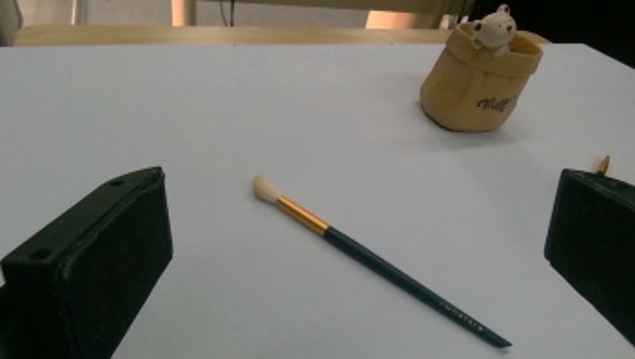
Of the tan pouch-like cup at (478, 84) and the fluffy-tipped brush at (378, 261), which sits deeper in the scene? the tan pouch-like cup
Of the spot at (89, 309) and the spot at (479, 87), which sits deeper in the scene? the spot at (479, 87)
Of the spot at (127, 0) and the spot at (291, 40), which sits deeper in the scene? the spot at (127, 0)
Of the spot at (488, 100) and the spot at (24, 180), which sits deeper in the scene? the spot at (488, 100)
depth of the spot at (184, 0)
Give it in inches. 60.8 inches
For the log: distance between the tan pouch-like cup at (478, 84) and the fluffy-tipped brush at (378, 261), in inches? 7.4 inches
